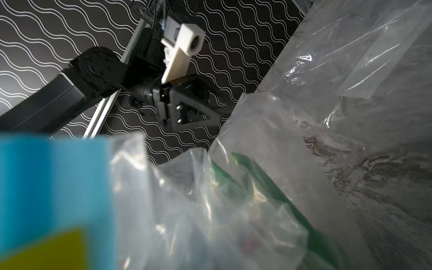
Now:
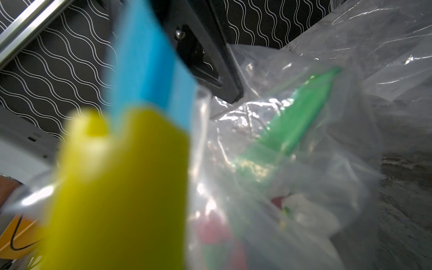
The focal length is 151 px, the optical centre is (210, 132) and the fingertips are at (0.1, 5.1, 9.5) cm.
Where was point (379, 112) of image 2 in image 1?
[361, 112]
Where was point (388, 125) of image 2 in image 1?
[371, 124]
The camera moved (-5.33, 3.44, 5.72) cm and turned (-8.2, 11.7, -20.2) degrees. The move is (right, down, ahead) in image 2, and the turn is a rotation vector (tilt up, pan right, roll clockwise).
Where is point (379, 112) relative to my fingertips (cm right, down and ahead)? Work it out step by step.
Match in image 1: (361, 112)
Lens distortion: small
Corrected for the turn = (361, 112) rotated by (8.2, -11.7, 20.2) degrees = (312, 136)
Parallax in x = 312 - 379 = -67 px
Pixels from centre = 312 - 210 = 102 px
Depth = (focal length × move right - pixels from centre × move ahead) / parallax = (151 × (-5.33) - 102 × 5.72) / (-67) = (-804.83 - 583.44) / (-67) = -1388.27 / (-67) = 20.7 cm
Right of the camera ≈ 23.3 cm
Down from the camera ≈ -2.6 cm
Offset = (right, down, depth) - fingertips = (23.3, -2.6, 20.7) - (0.1, 5.1, 9.5) = (23.2, -7.7, 11.2) cm
Is that point where the fingertips would close? no
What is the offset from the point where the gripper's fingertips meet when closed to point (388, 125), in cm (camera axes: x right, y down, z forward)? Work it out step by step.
Match in image 1: (371, 124)
Lens distortion: small
Corrected for the turn = (371, 124) rotated by (8.2, -11.7, 20.2) degrees = (314, 148)
Parallax in x = 314 - 388 = -74 px
Pixels from centre = 314 - 210 = 104 px
Depth = (focal length × move right - pixels from centre × move ahead) / parallax = (151 × (-5.33) - 104 × 5.72) / (-74) = (-804.83 - 594.88) / (-74) = -1399.71 / (-74) = 18.9 cm
Right of the camera = (x - centre x) × depth / focal length = (388 - 210) × 18.9 / 151 = 22.3 cm
Down from the camera = (y - centre y) × depth / focal length = (125 - 132) × 18.9 / 151 = -0.9 cm
Offset = (right, down, depth) - fingertips = (22.3, -0.9, 18.9) - (0.1, 5.1, 9.5) = (22.2, -6.0, 9.4) cm
Is that point where the fingertips would close? no
